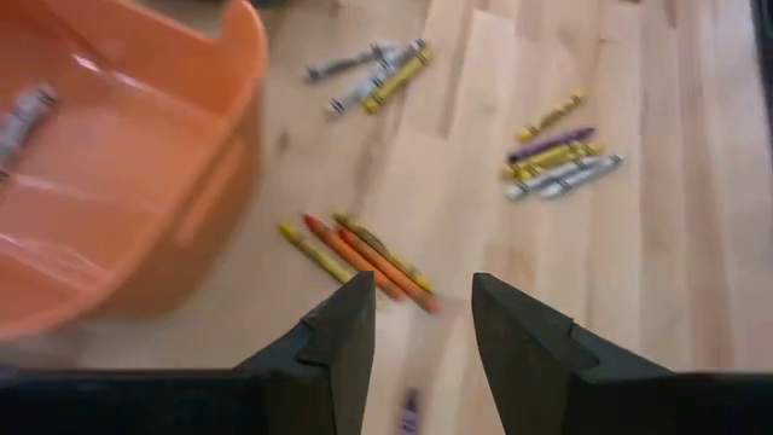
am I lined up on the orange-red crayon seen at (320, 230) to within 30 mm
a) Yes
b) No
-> b
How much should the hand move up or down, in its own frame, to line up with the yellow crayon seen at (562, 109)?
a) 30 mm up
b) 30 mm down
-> a
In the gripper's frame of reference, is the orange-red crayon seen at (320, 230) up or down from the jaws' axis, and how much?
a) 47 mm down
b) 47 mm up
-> a
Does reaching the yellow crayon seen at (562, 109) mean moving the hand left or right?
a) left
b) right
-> b
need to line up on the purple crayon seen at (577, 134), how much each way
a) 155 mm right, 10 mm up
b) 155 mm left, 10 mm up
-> a
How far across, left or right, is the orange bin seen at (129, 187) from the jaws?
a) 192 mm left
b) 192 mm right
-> a
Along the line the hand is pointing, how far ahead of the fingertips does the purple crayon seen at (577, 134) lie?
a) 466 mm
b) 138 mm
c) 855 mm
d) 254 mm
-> d
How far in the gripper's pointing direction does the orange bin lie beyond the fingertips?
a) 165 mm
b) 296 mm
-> a
